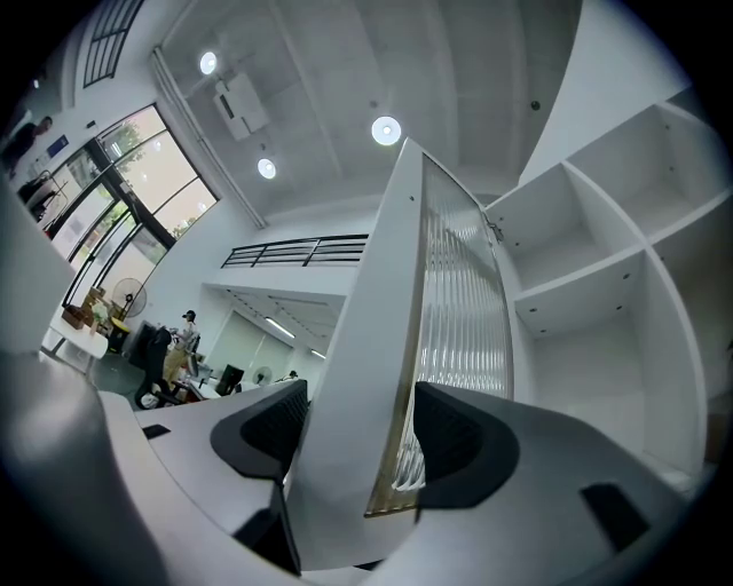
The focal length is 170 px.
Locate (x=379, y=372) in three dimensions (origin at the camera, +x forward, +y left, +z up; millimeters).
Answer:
(98, -11, -43)

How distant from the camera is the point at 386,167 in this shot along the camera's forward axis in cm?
330.3

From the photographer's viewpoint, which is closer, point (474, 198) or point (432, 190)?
point (432, 190)

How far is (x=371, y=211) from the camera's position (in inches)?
133.12

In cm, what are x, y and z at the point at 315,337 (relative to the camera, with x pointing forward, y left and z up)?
(514.7, 139.8, -113.0)

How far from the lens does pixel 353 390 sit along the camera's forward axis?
8.8cm

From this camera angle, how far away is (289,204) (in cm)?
437.0

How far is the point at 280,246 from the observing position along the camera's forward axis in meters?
3.644

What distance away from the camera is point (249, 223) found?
4.538m

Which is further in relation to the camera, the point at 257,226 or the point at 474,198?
the point at 257,226

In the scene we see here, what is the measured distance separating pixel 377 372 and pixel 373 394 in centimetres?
1.3

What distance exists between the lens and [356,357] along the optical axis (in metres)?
0.095

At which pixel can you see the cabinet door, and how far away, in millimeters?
(373, 343), 104 millimeters

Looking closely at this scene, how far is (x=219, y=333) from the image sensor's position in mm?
4130

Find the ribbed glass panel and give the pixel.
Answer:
(458,298)

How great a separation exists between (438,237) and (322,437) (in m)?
0.218

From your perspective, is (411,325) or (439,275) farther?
(439,275)

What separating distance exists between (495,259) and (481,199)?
3763 millimetres

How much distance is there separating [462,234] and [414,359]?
0.219 meters
